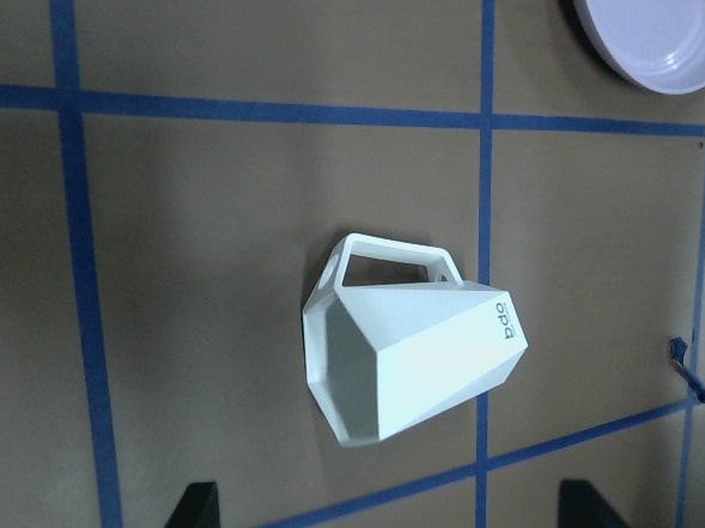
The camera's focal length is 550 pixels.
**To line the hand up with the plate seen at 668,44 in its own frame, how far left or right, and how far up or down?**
Move the gripper 228 mm right and 213 mm up.

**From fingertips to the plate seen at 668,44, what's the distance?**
416 mm in a straight line.

